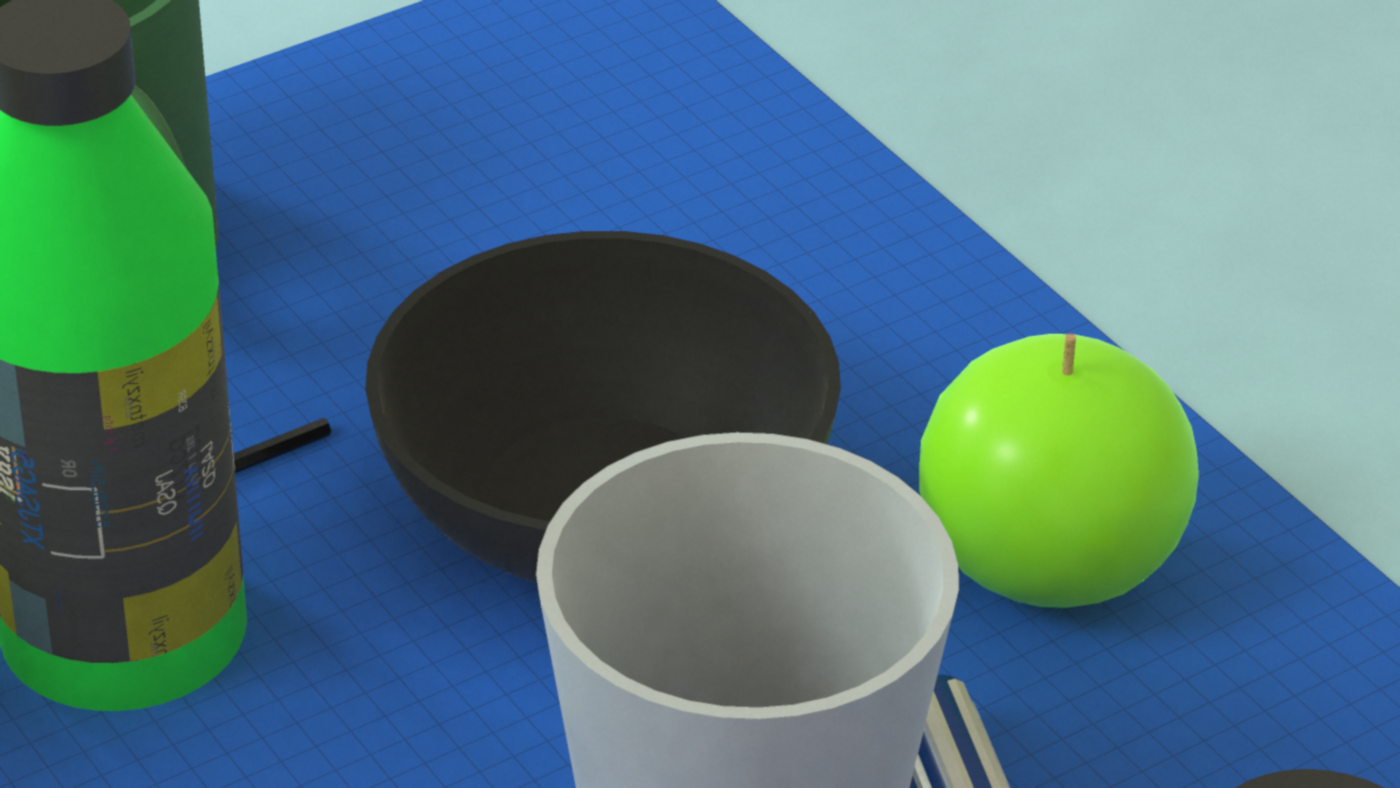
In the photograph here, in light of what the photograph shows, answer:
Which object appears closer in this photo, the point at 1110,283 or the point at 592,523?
the point at 592,523

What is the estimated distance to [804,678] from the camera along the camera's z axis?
824 millimetres

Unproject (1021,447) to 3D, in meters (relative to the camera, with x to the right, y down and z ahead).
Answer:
(0.072, 0.012, 0.868)

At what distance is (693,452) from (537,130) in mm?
269

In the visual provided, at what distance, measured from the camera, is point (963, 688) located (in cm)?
86.0

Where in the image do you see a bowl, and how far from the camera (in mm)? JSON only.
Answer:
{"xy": [582, 375], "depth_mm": 950}

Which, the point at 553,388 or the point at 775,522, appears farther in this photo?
the point at 553,388

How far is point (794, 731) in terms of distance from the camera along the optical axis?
738 mm

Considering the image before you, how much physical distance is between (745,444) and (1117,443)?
0.111m

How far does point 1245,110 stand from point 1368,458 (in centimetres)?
14.6

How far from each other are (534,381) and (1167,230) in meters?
0.182

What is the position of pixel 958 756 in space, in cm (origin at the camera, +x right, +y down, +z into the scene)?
(5.6, 7.8, 84.1)

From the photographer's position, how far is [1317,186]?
3.394 feet

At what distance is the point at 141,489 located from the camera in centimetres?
83.6

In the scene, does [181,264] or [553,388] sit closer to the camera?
[181,264]

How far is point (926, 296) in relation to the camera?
994mm

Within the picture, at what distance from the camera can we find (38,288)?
0.800 meters

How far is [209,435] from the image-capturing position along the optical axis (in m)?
0.844
